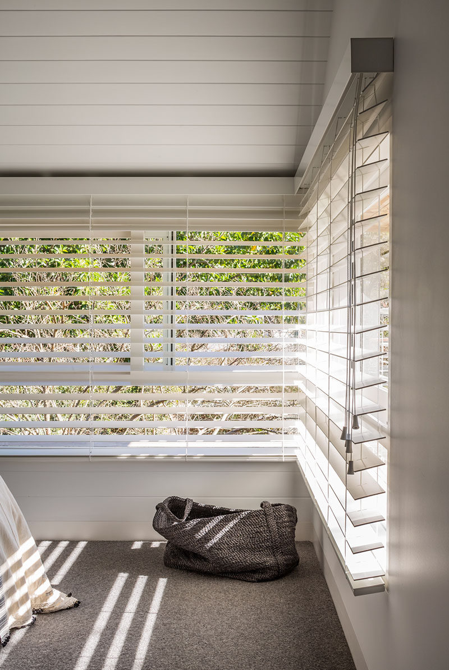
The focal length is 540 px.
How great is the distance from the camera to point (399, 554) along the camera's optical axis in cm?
132

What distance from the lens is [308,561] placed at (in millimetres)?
2826

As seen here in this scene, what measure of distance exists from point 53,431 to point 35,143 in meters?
2.27

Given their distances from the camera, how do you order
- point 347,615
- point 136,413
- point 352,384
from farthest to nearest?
point 136,413, point 347,615, point 352,384

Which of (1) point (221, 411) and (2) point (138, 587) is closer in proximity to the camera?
(2) point (138, 587)

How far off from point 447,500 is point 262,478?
2201 mm

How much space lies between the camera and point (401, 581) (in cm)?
130

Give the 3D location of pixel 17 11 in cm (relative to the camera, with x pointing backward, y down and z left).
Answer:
(-218, -130, 83)

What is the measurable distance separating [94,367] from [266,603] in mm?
1569

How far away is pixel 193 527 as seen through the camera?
2.66 metres

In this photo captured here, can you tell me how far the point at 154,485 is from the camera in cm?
314

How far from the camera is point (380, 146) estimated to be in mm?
1641

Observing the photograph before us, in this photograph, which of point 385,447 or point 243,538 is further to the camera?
point 243,538

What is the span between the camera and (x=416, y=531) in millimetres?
1191

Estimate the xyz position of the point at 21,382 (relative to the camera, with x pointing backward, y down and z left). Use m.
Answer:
(-3.16, 0.28, 1.19)

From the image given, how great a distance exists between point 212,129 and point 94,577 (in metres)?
2.30

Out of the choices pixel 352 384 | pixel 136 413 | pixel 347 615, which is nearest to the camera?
pixel 352 384

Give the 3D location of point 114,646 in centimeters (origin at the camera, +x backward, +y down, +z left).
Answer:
(-206, 118, 42)

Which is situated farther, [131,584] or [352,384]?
[131,584]

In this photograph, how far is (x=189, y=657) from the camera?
198cm

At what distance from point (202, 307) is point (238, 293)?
0.37 metres

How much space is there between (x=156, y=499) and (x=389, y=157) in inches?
93.5

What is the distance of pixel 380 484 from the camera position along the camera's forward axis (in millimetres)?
1654
